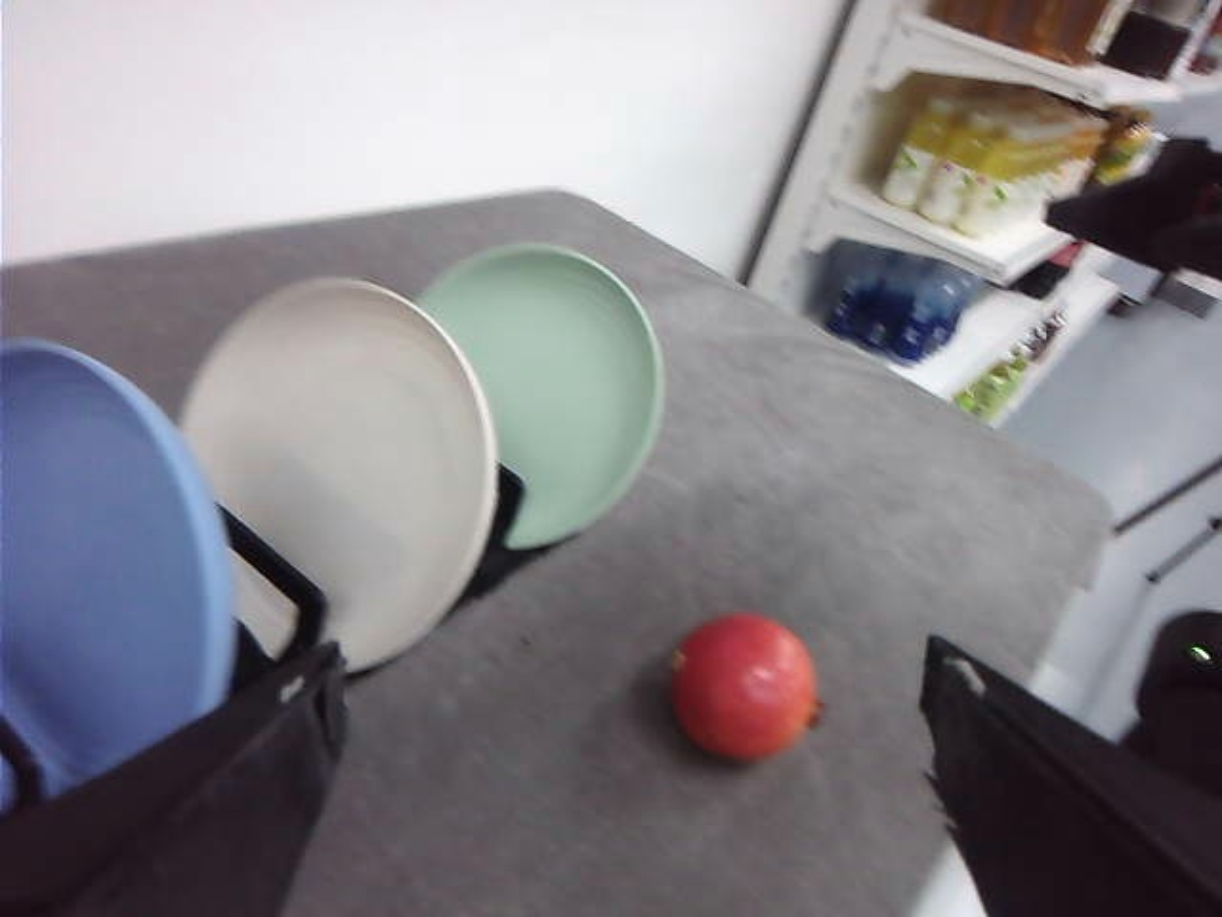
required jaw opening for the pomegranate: 8 centimetres
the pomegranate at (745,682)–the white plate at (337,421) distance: 27 centimetres
